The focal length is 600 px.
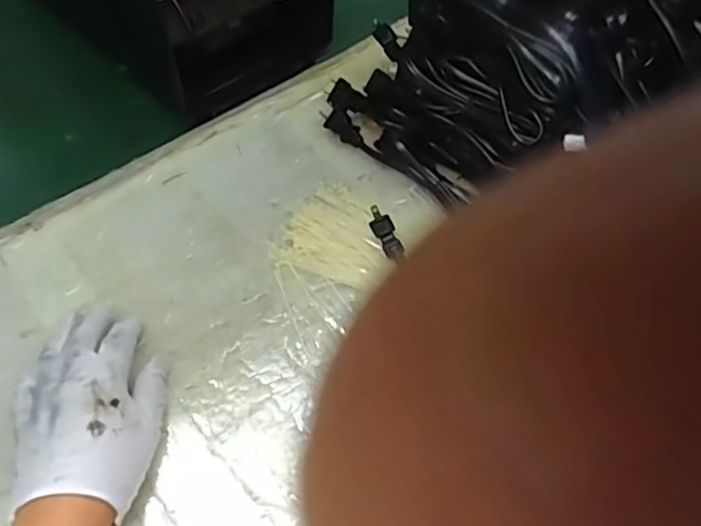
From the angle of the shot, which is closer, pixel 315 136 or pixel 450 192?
pixel 450 192

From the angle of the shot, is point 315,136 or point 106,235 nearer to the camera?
point 106,235

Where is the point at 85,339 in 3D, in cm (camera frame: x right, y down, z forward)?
(-18.5, 5.4, 42.0)

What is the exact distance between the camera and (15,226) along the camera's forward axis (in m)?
0.508

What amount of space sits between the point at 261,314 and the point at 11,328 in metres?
0.188

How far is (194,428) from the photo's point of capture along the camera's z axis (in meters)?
0.419

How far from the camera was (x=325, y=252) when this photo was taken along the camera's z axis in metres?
0.494

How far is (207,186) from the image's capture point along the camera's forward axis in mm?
540

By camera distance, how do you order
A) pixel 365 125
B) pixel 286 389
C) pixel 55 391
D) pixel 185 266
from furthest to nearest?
pixel 365 125, pixel 185 266, pixel 286 389, pixel 55 391

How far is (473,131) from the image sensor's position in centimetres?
50.8

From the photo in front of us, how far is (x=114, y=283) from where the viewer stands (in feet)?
1.562

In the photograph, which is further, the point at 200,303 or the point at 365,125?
the point at 365,125

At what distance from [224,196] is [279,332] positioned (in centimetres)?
14.6

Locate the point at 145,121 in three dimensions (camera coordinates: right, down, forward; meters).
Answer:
(-0.204, -0.141, 0.597)

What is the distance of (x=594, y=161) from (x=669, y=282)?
0.107 metres

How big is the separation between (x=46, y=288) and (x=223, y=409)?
0.581 feet

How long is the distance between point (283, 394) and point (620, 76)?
13.88 inches

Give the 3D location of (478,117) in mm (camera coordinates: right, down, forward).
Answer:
(106, -121, 501)

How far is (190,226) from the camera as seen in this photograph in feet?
1.692

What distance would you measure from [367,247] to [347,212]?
45 mm

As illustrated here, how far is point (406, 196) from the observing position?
1.771ft

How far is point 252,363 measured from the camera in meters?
0.448

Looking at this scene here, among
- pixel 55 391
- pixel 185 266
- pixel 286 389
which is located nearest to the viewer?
pixel 55 391
